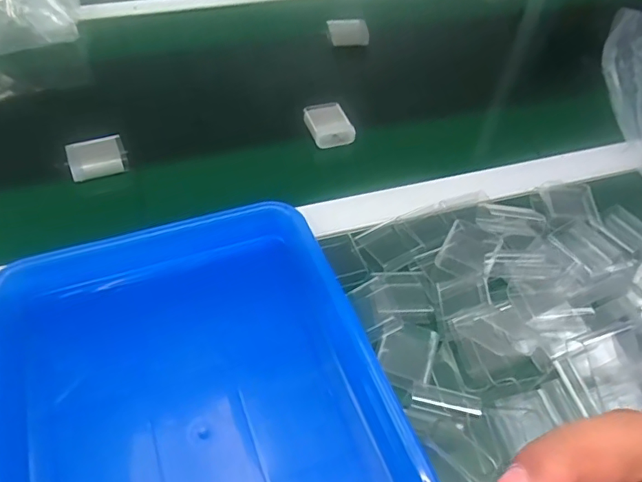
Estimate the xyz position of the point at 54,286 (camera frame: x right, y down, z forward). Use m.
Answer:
(-0.203, 0.035, 0.388)

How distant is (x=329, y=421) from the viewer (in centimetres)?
35.2

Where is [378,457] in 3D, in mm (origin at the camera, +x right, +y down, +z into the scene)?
(37, 140, 335)

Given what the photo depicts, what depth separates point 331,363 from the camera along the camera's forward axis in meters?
0.37

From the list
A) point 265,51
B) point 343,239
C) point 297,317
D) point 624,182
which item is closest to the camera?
point 297,317

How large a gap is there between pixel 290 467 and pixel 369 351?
91 millimetres

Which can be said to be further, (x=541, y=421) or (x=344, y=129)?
(x=344, y=129)

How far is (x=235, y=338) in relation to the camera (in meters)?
0.40

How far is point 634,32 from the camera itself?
571 millimetres

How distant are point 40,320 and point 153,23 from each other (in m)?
0.48

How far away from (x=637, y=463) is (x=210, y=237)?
13.65 inches

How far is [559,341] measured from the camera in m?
0.40

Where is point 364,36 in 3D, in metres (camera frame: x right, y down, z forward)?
(0.056, -0.265, 0.673)

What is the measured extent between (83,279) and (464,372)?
0.973 ft

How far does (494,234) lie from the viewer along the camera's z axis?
440 millimetres

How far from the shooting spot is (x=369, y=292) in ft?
1.40

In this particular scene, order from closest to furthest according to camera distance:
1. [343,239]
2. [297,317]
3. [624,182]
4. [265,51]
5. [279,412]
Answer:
[279,412] → [297,317] → [343,239] → [624,182] → [265,51]

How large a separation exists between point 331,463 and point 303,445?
0.02 m

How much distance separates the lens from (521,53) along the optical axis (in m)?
1.00

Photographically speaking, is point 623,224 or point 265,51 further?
point 265,51

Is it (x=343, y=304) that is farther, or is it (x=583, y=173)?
(x=583, y=173)

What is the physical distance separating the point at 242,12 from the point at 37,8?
0.800 ft

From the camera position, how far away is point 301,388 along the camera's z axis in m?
0.37
